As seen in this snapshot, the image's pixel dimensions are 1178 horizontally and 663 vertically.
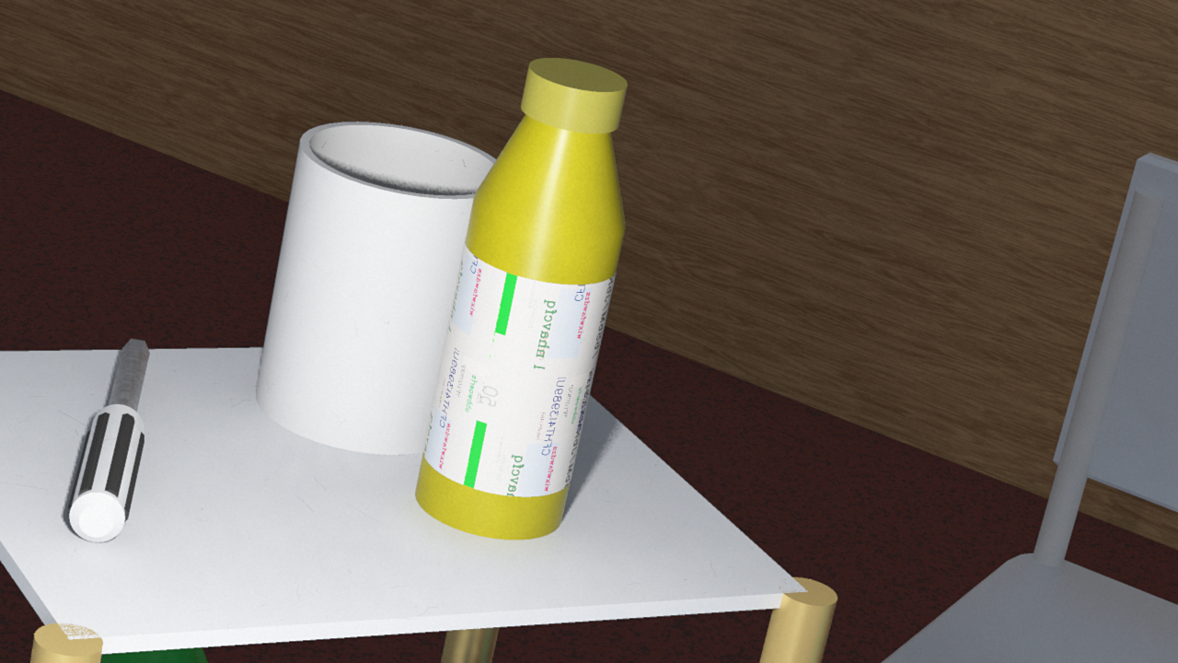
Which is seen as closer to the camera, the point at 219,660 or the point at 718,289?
the point at 219,660

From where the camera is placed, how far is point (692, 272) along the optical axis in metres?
4.373

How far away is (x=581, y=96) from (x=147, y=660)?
1.870 ft

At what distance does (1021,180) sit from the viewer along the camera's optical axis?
4.104 metres

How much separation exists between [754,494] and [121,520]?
3137mm

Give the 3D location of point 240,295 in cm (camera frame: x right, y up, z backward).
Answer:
(-48.3, 5.0, -428.8)

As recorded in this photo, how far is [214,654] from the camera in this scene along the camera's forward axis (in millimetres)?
3314

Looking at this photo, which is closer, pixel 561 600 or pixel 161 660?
pixel 561 600

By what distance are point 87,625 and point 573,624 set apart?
271.8 cm

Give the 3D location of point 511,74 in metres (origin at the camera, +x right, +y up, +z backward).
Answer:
(-0.112, 0.369, -4.440)

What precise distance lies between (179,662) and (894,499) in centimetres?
274.4

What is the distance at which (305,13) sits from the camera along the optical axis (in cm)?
458.6

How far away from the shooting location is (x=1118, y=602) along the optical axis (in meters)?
2.770

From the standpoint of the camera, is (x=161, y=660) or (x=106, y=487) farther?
(x=161, y=660)

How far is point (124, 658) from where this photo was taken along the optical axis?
1402 mm

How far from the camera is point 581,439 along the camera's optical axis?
1.038m

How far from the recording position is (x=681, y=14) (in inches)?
168.82
